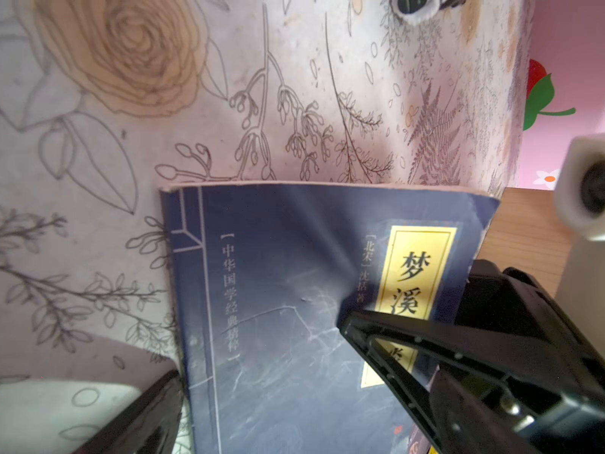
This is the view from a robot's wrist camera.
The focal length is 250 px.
Question: Turning the photo upside down by spinning it 180 degrees, on which side would the yellow label at pixel [420, 244] appear, right or left?
Answer: left

Question: If I poke the left side of the book at pixel [286, 254], as seen in the image, does it move closer to the yellow label at pixel [420, 244]?
Answer: yes

